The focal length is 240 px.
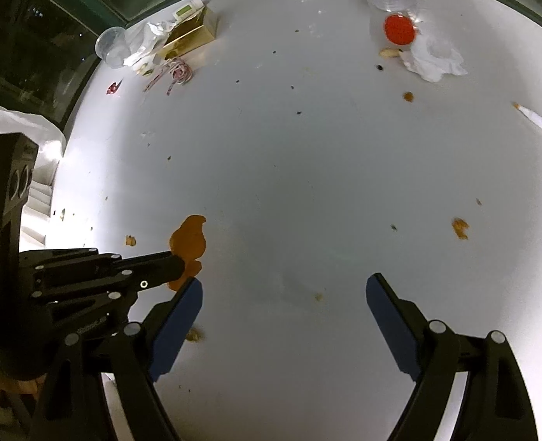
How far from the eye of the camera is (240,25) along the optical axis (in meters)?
0.260

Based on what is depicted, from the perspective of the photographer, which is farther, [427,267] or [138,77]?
[138,77]

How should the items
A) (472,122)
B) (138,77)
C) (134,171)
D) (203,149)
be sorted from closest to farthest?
1. (472,122)
2. (203,149)
3. (134,171)
4. (138,77)

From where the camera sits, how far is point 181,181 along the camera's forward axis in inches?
9.18

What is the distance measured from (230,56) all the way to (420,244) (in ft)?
0.972

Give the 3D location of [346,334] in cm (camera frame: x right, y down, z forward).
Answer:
(5.5, 8.4, 15.5)

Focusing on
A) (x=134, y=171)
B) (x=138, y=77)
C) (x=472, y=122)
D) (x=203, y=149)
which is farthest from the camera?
(x=138, y=77)

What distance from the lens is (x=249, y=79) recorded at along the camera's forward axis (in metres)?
0.228

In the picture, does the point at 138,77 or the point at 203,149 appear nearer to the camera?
the point at 203,149

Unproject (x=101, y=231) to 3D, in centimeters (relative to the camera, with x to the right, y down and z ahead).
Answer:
(-24.7, 1.7, 28.1)

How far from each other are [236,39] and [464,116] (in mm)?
291

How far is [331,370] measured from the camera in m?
0.152

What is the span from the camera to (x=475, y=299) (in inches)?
4.80

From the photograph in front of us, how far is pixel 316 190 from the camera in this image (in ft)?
0.596

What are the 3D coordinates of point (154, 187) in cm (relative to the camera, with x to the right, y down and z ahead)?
(-13.4, -3.8, 24.8)

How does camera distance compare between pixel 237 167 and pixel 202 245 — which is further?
pixel 237 167

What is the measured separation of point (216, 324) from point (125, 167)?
0.242 m

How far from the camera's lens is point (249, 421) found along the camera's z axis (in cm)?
16.5

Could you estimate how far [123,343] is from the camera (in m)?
0.059

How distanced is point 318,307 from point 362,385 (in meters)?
0.076

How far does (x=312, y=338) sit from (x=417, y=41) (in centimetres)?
26.2

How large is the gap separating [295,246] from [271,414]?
0.510ft

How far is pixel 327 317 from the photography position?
162mm
